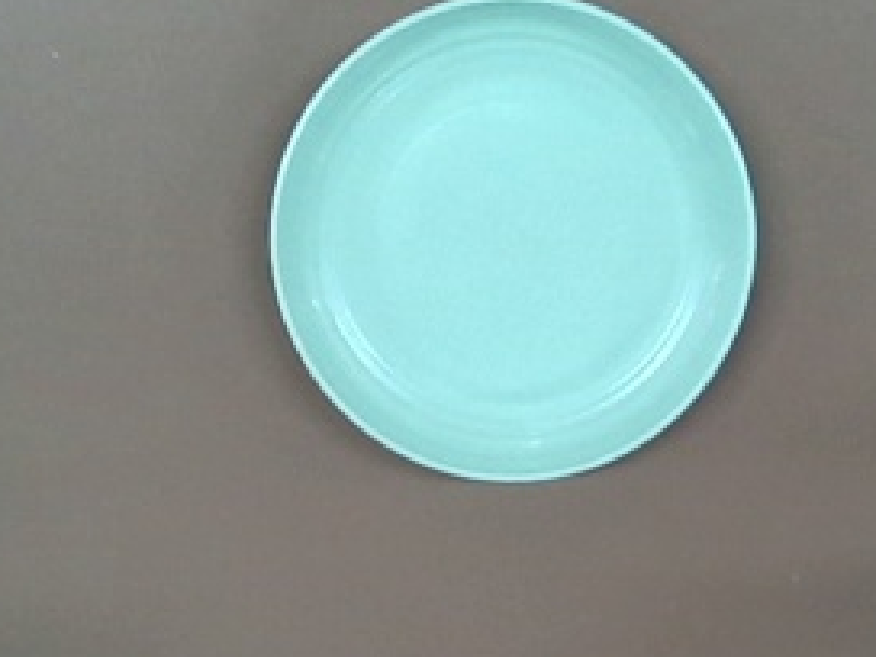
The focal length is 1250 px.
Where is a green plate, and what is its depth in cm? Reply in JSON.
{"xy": [513, 233], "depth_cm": 53.0}
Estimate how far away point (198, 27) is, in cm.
51.3
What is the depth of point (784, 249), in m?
0.534
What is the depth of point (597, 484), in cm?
56.3
